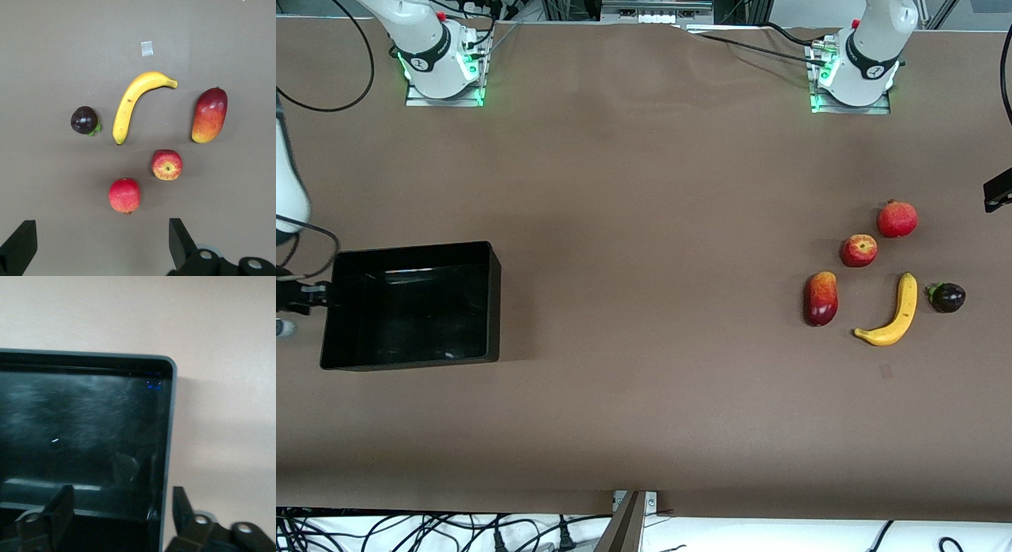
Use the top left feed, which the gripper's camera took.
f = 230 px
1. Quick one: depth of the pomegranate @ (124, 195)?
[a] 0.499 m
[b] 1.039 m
a
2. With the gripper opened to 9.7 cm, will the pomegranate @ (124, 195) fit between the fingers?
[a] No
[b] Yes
b
